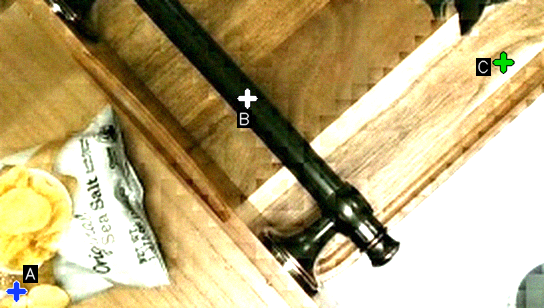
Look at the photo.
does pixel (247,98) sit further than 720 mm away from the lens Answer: no
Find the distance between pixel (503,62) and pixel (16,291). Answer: 376 mm
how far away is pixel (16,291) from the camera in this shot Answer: 419 mm
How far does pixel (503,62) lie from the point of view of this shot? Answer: 455 mm
